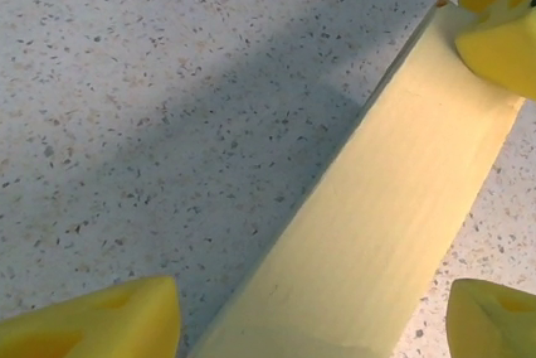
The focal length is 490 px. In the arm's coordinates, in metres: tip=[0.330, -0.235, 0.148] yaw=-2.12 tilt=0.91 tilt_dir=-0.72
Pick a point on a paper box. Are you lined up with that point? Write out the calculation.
Paper box: pixel (388, 187)
Going straight down, the gripper lands at: (284, 312)
Gap right in the image ≈ 0.029 m
Gap up in the image ≈ 0.034 m
Image right, in the arm's axes = (cos(yaw), sin(yaw)) = (cos(-2.12), sin(-2.12)) = (-0.522, -0.853)
Image up, in the arm's axes = (-sin(yaw), cos(yaw)) = (0.853, -0.522)
Move = gap right × image right + gap up × image up = 0.029 × (-0.522, -0.853) + 0.034 × (0.853, -0.522) = (0.014, -0.042) m
Target = tip + move = (0.330, -0.235) + (0.014, -0.042) = (0.344, -0.277) m
Distance to move = √(0.014² + (-0.042)²) = 0.044 m
Lined up (within 0.02 m)? 0.044 ≥ 0.02, so no
